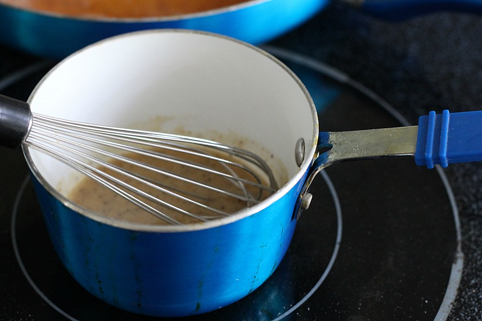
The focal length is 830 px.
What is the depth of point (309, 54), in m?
0.63
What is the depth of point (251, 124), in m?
0.54
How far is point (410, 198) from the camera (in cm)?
53.0
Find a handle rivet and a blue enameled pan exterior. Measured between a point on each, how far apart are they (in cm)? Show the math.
Handle rivet: at (299, 152), depth ≈ 47.1 cm
Blue enameled pan exterior: at (171, 258), depth ≈ 40.4 cm
Difference across the image ≈ 8.6 cm
Depth difference = 47.1 − 40.4 = 6.7 cm
Distance = √(difference across the image² + depth difference²) = √(8.6² + 6.7²) = 10.9 cm
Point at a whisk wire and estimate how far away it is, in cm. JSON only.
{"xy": [77, 133], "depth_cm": 48.1}
